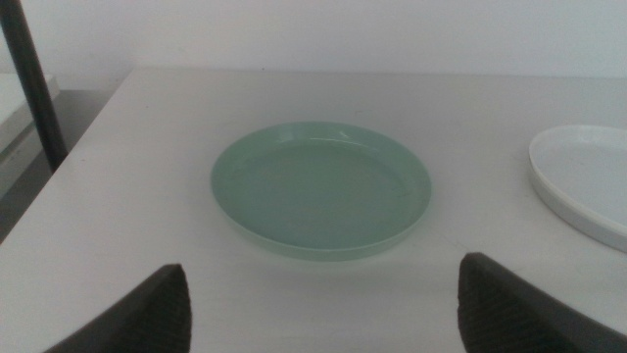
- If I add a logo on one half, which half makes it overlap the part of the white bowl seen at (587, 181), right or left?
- right
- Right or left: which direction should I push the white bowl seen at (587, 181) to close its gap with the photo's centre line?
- left
